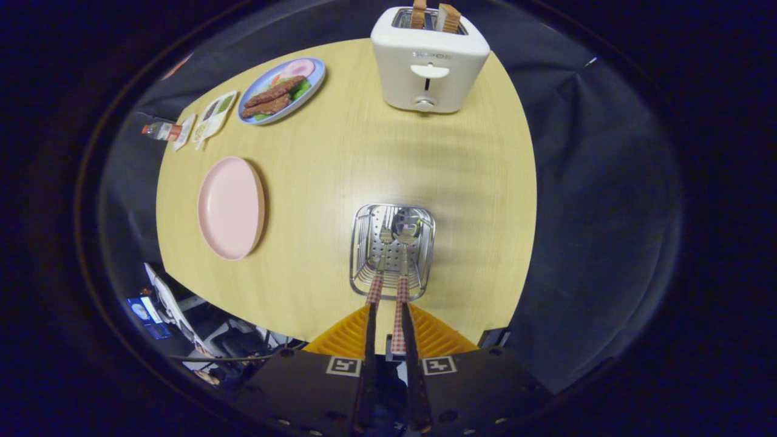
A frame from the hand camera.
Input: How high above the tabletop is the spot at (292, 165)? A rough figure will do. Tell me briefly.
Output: Its height is 0 in.
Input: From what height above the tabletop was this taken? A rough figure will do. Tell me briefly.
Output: The camera is at 11 in.
